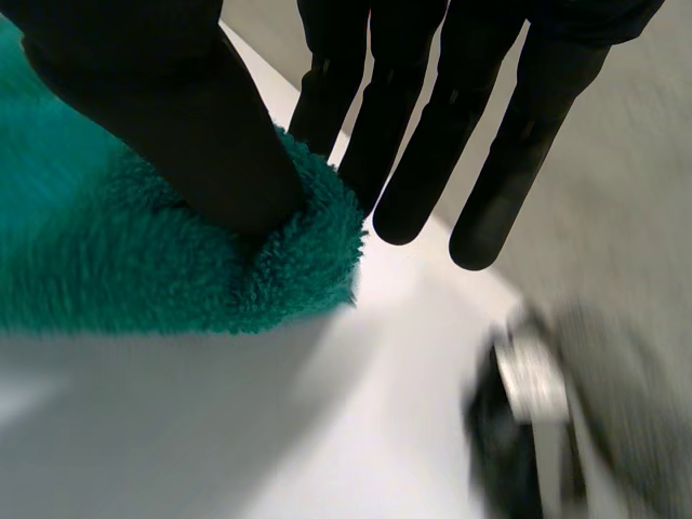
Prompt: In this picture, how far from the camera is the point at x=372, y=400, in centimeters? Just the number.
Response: 25.0

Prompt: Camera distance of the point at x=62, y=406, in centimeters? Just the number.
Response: 14.8

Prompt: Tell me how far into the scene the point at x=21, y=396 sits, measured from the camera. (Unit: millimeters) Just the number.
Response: 143

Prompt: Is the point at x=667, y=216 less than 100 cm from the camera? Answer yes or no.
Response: yes

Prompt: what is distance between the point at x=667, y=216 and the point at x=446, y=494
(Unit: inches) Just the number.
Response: 19.7

